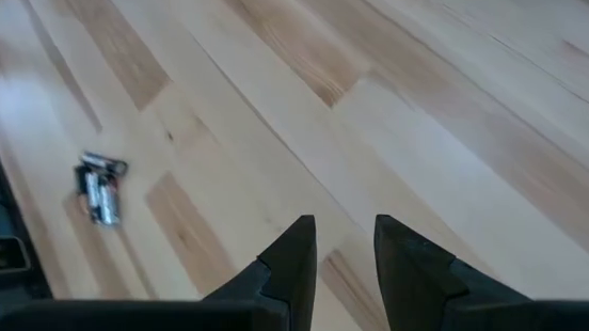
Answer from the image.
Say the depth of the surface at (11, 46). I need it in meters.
around 0.48 meters
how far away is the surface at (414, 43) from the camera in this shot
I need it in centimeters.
around 25 centimeters
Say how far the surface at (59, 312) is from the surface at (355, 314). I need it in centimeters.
around 22 centimeters
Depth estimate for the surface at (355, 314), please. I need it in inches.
around 9 inches
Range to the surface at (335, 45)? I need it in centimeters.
around 27 centimeters
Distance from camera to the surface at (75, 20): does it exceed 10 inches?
yes
